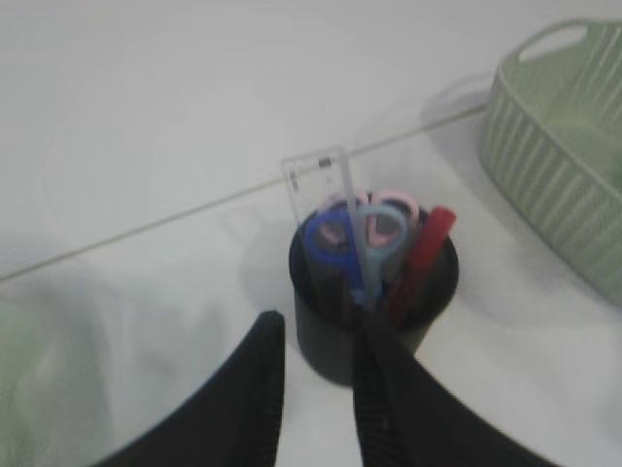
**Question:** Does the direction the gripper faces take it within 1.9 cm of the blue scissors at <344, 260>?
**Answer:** no

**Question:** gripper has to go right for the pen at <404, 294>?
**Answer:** yes

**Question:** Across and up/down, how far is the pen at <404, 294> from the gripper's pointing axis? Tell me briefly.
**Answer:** You'd move 4.3 cm to the right and 4.7 cm down.

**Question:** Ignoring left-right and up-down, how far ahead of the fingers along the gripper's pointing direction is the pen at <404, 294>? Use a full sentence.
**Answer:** Depth-wise, along the approach, the pen at <404, 294> lies in front of the fingers by 10.5 cm.

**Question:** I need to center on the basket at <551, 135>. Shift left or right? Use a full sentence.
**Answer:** To line up with the basket at <551, 135>, the gripper must shift right.

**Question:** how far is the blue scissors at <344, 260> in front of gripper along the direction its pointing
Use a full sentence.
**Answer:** Counting only the direction the gripper points, the blue scissors at <344, 260> is ahead of the jaw tips by 11.5 cm.

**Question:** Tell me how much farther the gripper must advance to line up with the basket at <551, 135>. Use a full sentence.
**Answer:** The remaining forward travel before the fingers are even with the basket at <551, 135> is 19.5 cm.

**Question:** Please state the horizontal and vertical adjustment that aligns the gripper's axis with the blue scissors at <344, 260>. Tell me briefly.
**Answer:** You'd move 1.4 cm to the right and 3.3 cm down.

